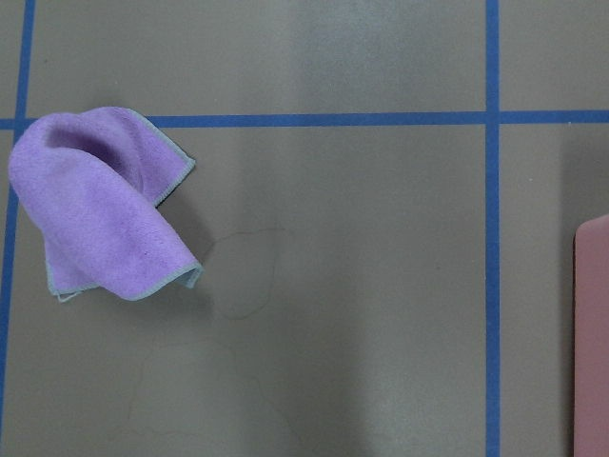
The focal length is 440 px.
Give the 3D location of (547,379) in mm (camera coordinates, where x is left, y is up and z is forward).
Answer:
(-177, -111, 321)

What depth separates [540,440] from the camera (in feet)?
1.04

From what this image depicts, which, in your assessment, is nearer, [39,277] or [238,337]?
[238,337]

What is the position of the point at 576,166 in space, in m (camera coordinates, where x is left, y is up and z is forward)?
(-0.203, 0.046, 0.329)

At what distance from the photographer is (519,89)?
1.110ft

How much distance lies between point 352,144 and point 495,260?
141mm

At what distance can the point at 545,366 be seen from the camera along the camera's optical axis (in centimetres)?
32.2

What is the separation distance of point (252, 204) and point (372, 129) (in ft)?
0.37

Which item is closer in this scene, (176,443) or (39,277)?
(176,443)

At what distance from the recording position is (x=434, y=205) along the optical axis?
1.115 ft

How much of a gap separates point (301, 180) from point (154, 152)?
0.12 meters

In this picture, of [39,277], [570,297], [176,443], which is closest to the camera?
[570,297]

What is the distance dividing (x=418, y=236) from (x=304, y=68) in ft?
0.54

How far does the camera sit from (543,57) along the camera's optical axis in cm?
33.8

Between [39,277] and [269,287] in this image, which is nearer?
[269,287]

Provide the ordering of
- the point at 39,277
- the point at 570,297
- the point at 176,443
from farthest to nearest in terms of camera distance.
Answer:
1. the point at 39,277
2. the point at 176,443
3. the point at 570,297

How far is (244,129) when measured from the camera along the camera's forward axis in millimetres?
362

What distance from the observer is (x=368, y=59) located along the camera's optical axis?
13.95 inches

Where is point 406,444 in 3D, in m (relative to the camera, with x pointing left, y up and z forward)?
(-0.076, -0.163, 0.329)

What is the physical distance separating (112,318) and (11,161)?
15.1cm

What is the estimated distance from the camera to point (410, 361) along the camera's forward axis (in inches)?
13.13

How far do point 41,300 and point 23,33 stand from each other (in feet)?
0.78

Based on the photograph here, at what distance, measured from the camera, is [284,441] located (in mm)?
340
